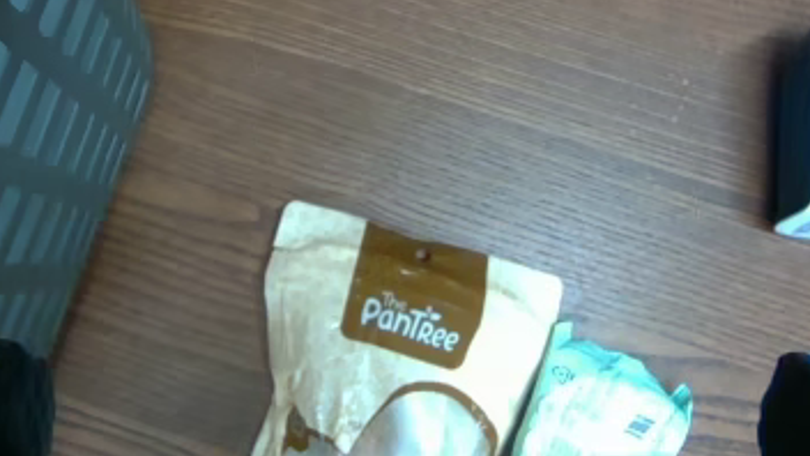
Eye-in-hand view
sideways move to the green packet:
10.3 cm right
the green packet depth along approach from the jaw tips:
19.8 cm
